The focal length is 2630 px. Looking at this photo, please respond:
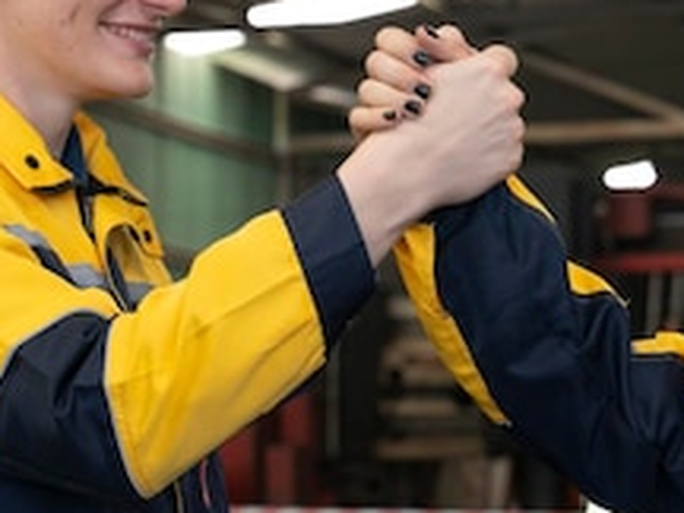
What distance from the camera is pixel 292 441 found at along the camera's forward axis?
1183 centimetres

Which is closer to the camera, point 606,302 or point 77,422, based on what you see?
point 77,422

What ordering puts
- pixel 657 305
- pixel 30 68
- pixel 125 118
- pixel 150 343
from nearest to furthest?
pixel 150 343, pixel 30 68, pixel 657 305, pixel 125 118

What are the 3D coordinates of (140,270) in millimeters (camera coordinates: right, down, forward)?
(-214, 15, 2812)

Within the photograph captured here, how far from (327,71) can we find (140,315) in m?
19.3

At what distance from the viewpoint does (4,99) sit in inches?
105

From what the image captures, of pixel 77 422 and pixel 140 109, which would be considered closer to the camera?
pixel 77 422

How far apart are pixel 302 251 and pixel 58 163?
459 millimetres

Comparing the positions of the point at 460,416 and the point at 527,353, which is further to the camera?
the point at 460,416

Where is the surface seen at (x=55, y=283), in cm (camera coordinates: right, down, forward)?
(-26, 2, 239)

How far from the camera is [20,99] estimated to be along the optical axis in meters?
2.69

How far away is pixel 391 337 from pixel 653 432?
887 centimetres

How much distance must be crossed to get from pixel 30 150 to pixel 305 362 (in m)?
0.47

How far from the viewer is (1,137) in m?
2.60

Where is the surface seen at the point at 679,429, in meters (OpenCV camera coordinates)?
(0.36, 0.19, 2.84)

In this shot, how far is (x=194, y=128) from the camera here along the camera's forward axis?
2014 cm

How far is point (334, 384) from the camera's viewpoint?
11.8 m

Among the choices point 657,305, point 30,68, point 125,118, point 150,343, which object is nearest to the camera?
point 150,343

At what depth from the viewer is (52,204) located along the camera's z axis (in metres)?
2.65

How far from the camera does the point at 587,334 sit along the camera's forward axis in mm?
2828

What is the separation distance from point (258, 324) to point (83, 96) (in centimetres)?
54

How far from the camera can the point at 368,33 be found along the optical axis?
63.0 feet

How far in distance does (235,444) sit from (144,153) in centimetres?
744
